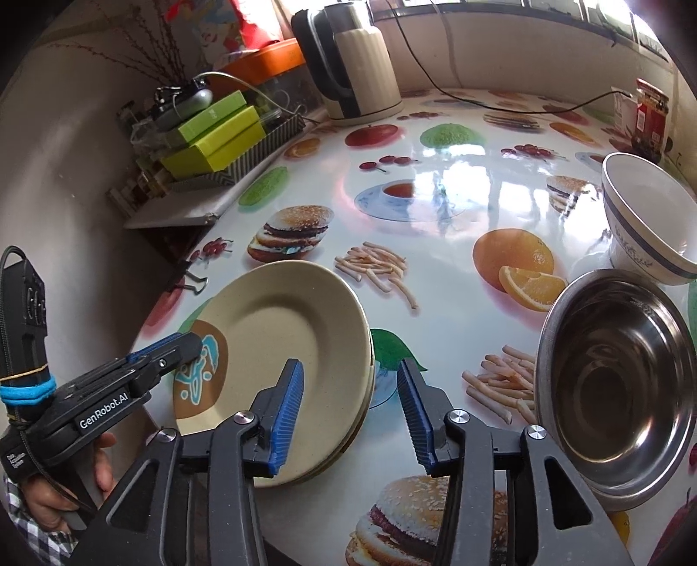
- distance from camera to the round table at <435, 209>: 0.217 metres
- the surface at <420, 318> distance from lens: 0.166 metres
- farther of the surface at <546, 398> and the surface at <498, 456>: the surface at <546, 398>
